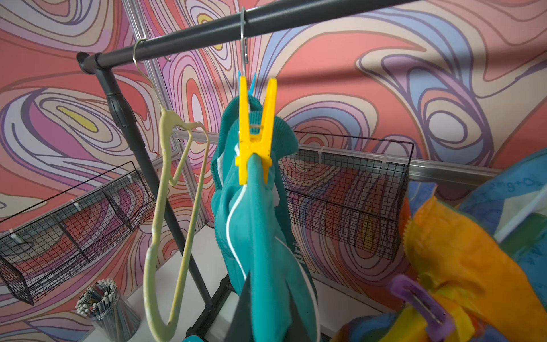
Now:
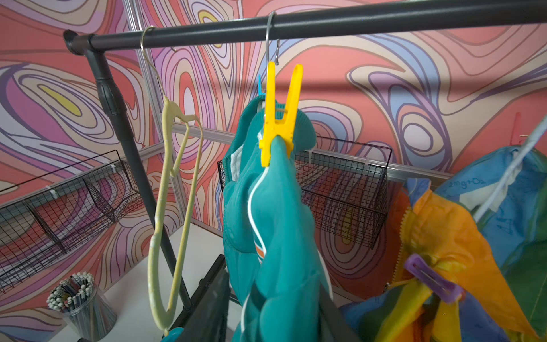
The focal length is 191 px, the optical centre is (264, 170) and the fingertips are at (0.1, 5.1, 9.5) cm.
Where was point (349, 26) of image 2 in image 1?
[332, 8]
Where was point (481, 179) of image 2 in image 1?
[536, 179]
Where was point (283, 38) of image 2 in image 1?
[266, 32]
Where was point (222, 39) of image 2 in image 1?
[204, 43]
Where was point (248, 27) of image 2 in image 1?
[226, 27]
